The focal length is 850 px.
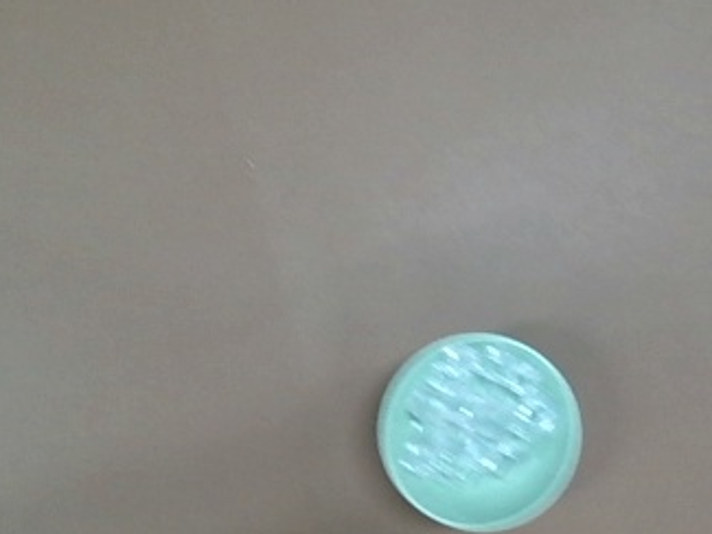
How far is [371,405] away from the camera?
62.0 cm

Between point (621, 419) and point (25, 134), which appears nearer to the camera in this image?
point (621, 419)

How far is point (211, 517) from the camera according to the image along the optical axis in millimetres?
627

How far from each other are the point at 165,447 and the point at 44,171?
21.2 centimetres

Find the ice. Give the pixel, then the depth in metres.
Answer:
(480, 419), 0.591 metres

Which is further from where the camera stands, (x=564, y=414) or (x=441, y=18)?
(x=441, y=18)

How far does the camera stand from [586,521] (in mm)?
604

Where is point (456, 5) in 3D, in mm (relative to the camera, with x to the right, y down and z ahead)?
(74, -187, 623)

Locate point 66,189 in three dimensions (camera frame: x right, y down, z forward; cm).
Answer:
(-20.0, -5.3, 64.2)

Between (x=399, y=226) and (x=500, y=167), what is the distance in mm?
85

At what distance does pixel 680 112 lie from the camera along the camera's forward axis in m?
0.607

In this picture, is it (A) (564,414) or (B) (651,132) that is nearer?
(A) (564,414)

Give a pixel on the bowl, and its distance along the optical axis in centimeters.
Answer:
(546, 482), 56.8 centimeters

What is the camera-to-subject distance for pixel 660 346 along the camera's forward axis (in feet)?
1.981

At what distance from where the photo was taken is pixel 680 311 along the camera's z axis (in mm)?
603

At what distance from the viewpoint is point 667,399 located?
0.602 meters

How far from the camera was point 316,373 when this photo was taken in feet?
2.050

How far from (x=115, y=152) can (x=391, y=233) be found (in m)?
0.202

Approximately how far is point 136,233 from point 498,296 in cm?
26.2
